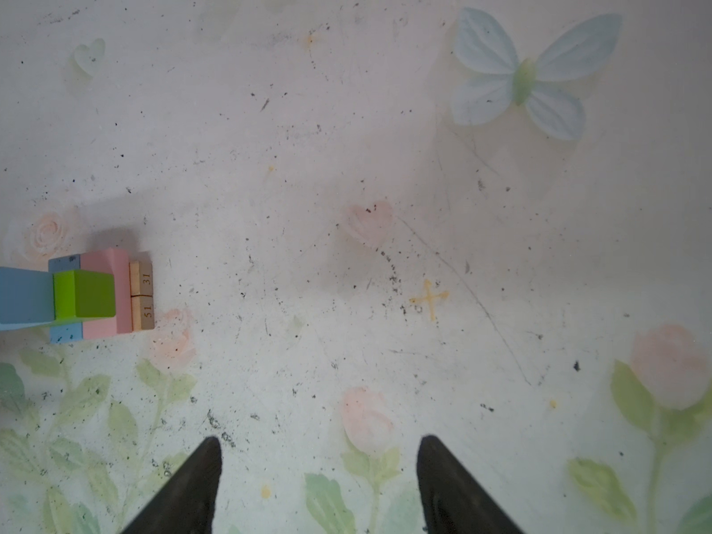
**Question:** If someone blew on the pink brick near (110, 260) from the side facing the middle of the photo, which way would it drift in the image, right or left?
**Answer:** left

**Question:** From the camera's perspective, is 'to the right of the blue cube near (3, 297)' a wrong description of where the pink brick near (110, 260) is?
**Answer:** no

